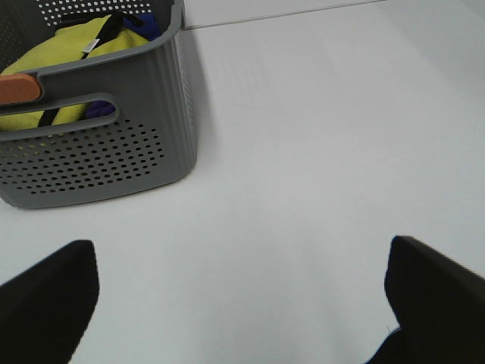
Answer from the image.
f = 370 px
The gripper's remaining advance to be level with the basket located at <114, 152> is 26 centimeters.
